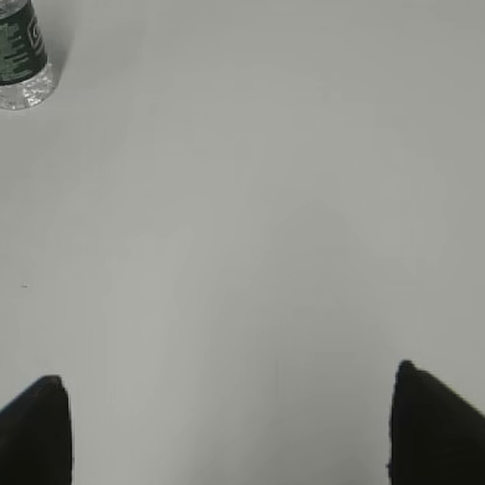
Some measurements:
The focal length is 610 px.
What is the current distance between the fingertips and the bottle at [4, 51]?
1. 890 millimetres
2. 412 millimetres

2

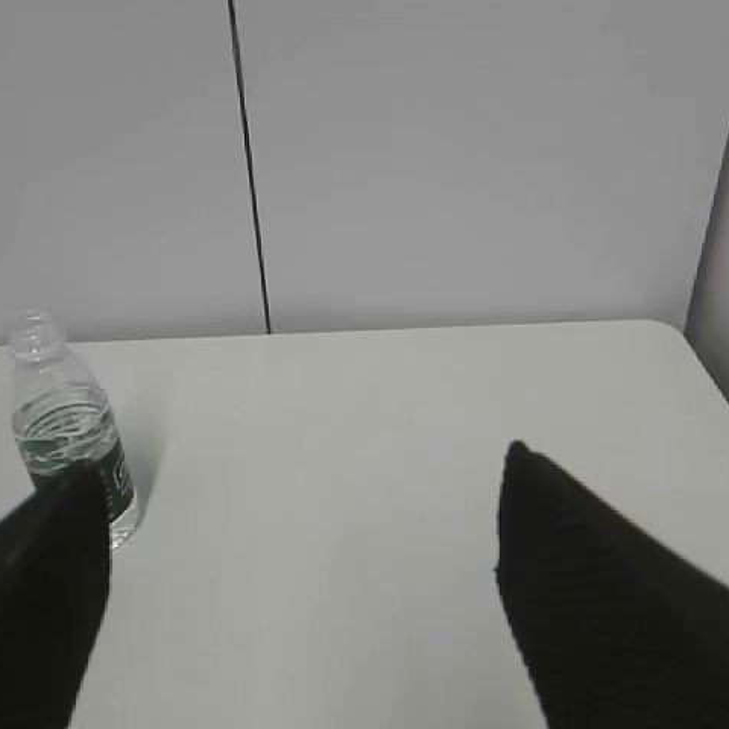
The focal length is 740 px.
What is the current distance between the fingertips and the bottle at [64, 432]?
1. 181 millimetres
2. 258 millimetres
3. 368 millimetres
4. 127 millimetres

3

